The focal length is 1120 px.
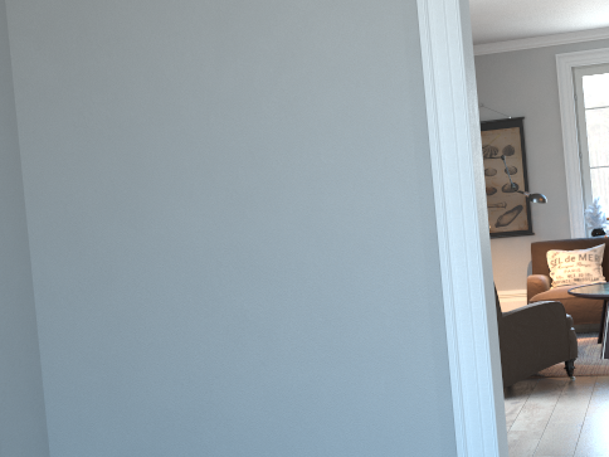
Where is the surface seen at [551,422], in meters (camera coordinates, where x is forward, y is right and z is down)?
(6.01, 1.34, 1.05)

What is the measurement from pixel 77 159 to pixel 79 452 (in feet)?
3.52

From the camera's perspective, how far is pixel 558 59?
34.6ft

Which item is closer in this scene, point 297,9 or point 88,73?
point 297,9

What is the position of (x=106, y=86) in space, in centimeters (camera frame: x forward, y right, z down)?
(402, -71, -51)

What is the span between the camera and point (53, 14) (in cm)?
407

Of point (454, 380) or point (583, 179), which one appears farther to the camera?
point (583, 179)

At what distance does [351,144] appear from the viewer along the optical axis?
3.75 metres

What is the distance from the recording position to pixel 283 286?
12.6 ft

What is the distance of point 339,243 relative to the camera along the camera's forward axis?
3.78 meters

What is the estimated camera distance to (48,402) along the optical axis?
4.13m

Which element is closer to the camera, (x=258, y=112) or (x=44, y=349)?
(x=258, y=112)

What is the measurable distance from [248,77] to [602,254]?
6631mm

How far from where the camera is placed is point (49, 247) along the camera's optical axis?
411 cm

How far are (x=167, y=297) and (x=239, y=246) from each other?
330 millimetres

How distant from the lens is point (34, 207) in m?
4.12

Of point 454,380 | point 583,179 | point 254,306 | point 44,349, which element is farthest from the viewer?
point 583,179

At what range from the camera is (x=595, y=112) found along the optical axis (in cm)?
1053

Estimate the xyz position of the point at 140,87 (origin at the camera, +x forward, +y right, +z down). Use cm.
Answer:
(398, -58, -50)

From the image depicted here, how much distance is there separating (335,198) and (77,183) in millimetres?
972

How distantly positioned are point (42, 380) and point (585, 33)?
7641 millimetres

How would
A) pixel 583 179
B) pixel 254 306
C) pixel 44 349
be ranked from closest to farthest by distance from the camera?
pixel 254 306 → pixel 44 349 → pixel 583 179

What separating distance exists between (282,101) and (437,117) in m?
0.55
